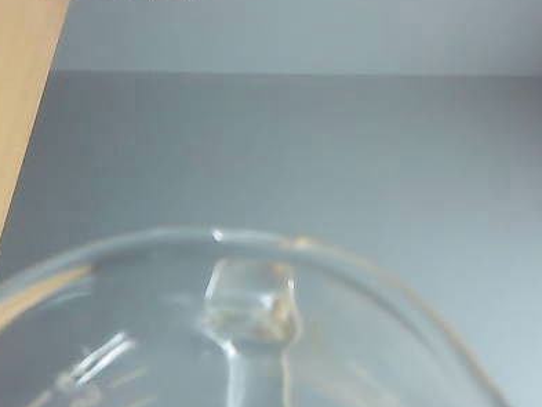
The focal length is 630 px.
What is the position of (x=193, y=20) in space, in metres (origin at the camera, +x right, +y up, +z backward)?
(-0.247, 0.590, -2.053)

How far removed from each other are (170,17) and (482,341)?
1364 mm

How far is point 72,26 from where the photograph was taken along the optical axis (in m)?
2.099

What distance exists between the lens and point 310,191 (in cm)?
190.9

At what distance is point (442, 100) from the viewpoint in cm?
209.7

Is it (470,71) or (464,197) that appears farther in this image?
(470,71)

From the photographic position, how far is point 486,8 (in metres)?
1.952

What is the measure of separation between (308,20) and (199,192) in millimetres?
656

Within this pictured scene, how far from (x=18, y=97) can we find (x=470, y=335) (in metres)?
1.260

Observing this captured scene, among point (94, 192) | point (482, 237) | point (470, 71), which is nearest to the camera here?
point (482, 237)

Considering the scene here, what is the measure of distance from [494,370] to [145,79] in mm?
1482

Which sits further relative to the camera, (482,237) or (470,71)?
(470,71)

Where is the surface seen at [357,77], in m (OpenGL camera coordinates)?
(0.303, 0.437, -2.185)

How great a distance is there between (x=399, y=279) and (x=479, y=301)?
0.742 feet

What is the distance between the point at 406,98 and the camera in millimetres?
2112

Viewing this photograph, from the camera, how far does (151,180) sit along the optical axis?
6.472 ft

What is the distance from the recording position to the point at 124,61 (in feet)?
7.236

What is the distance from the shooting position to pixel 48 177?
200.0cm

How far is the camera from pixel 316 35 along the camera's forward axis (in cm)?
207.3

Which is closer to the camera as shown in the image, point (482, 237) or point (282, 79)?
point (482, 237)

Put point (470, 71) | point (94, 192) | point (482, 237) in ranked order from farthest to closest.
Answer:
point (470, 71) → point (94, 192) → point (482, 237)

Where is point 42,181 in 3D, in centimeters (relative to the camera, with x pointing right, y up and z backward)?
(-71.1, 6.8, -199.4)

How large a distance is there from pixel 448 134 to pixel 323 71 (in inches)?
19.41
